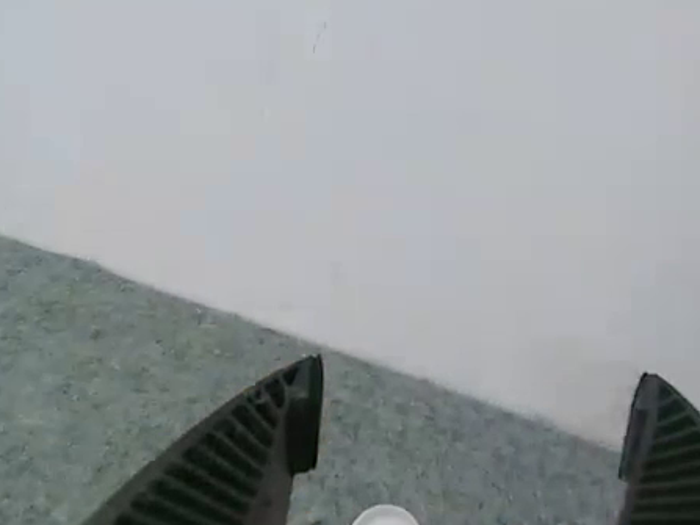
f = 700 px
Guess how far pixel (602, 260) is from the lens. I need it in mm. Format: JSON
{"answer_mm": 332}
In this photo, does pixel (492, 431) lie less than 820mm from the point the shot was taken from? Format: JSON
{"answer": true}
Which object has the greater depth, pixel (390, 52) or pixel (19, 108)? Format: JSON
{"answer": "pixel (19, 108)"}
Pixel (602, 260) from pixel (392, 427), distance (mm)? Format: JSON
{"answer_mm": 139}
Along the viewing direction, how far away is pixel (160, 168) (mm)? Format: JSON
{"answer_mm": 399}
